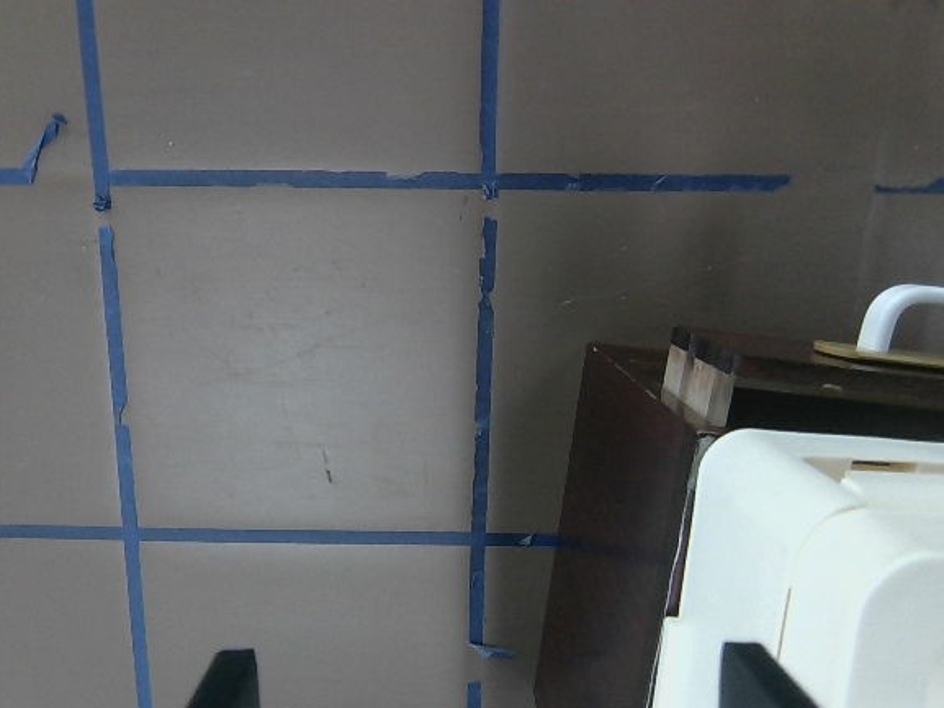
Tell me whether the jaws would still fall short of the white handle once pushed 45cm along their axis. Write 1 for yes and 0 for no. -> 0
Gripper needs to face the white handle. What's the shift across and up/down (cm)? Use signs: + is right and up. -> (21.0, 7.9)
